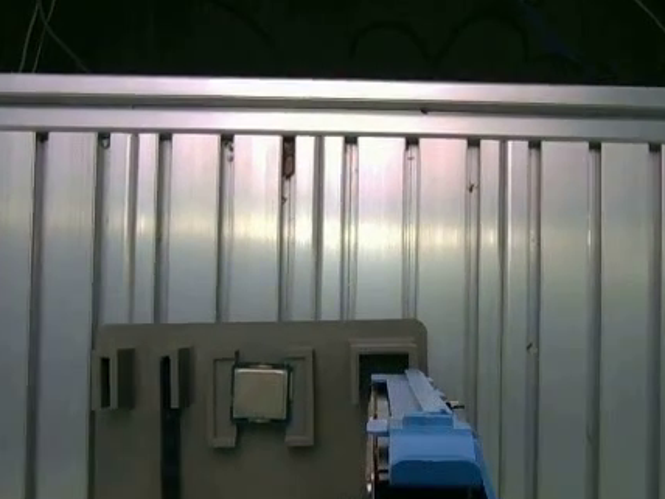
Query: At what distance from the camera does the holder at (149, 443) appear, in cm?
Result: Roughly 38.4 cm from the viewpoint.
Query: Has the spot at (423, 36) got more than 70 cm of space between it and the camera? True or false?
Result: true
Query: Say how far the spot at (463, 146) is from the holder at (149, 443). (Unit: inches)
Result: I get 10.8 in.
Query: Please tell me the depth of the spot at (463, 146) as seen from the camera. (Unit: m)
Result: Its depth is about 0.400 m.
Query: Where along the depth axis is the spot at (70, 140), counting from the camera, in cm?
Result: That's 41.6 cm.
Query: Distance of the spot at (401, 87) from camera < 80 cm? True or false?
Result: true
